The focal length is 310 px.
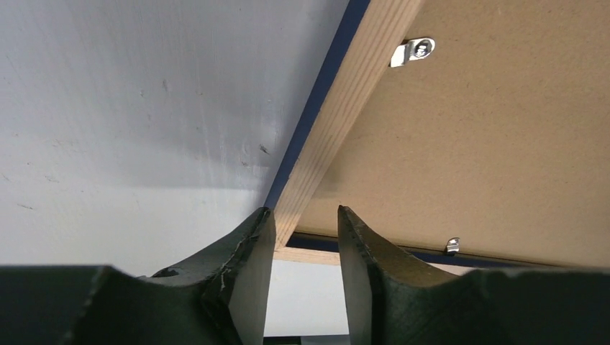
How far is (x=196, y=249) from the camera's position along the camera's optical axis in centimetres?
20.7

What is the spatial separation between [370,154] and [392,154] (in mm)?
11

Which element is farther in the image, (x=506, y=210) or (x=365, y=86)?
(x=506, y=210)

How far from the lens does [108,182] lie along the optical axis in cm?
15.6

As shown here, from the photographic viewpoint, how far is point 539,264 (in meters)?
0.26

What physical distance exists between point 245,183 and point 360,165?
0.06 meters

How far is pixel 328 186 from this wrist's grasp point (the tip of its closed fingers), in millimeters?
20

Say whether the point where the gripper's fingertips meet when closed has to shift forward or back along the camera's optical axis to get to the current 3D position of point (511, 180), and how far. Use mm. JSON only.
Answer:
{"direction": "forward", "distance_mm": 27}

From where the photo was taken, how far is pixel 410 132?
142 millimetres

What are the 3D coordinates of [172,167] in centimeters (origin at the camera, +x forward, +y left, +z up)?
(15.2, 6.7, 0.4)

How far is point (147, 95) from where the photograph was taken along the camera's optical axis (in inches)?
4.86

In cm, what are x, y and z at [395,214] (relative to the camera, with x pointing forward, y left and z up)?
(18.7, -5.1, -2.3)

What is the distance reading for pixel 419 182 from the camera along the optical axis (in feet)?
0.55

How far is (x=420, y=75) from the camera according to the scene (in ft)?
0.40

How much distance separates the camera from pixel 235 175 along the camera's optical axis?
15.9cm

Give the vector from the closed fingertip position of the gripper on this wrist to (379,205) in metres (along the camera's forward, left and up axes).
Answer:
(0.029, -0.041, 0.002)

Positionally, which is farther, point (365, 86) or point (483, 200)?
point (483, 200)

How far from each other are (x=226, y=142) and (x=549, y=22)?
13.6 centimetres

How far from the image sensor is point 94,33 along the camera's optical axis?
105 millimetres

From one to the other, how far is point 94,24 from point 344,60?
84mm

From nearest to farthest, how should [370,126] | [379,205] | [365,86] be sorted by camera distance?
[365,86], [370,126], [379,205]

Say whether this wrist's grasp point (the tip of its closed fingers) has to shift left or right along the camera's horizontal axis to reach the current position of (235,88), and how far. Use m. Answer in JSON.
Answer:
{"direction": "left", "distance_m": 0.028}

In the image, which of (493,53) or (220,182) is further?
(220,182)

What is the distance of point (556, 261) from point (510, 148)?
0.17 m

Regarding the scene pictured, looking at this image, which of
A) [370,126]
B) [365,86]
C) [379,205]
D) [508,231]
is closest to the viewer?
[365,86]

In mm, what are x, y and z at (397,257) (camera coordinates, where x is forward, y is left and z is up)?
(85, -24, -22)

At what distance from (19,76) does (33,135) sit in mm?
29
